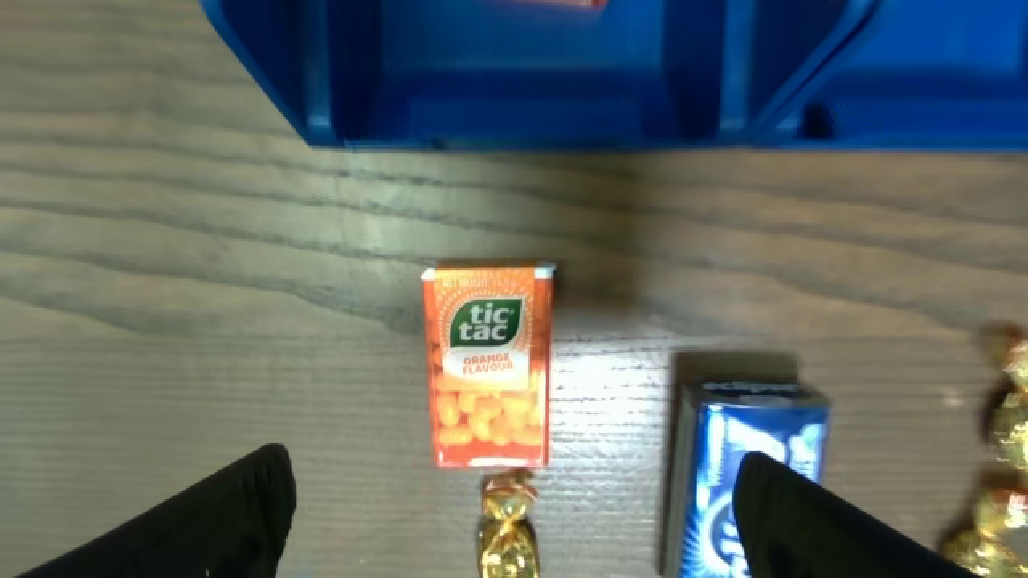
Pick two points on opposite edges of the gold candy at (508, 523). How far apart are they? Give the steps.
Physical size ≈ 1.8 cm
Opposite edges: (479, 523), (532, 523)
Size in the image = 532 − 479 = 53 px
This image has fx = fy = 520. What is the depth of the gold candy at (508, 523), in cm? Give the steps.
Distance from the camera = focal length × physical size ÷ size in the image = 520 × 1.8 ÷ 53 = 17.7 cm
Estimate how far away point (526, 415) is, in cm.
15.9
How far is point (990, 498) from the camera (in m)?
0.17
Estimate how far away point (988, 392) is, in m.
0.17
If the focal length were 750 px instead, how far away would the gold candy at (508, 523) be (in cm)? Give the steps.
Distance from the camera = focal length × physical size ÷ size in the image = 750 × 1.8 ÷ 53 = 25.5 cm
